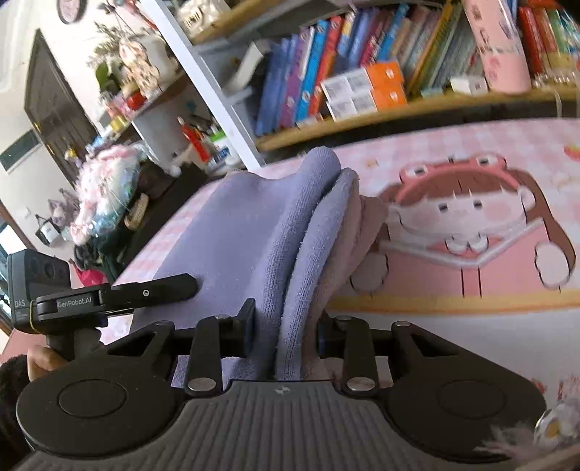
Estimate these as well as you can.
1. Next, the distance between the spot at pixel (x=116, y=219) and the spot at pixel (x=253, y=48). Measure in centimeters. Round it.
52cm
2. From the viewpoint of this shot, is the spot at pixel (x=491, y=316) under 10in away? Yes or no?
yes
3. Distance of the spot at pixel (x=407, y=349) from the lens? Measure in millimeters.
66mm
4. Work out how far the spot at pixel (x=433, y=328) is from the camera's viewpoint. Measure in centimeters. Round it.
15cm
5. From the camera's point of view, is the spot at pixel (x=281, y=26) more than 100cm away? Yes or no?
no
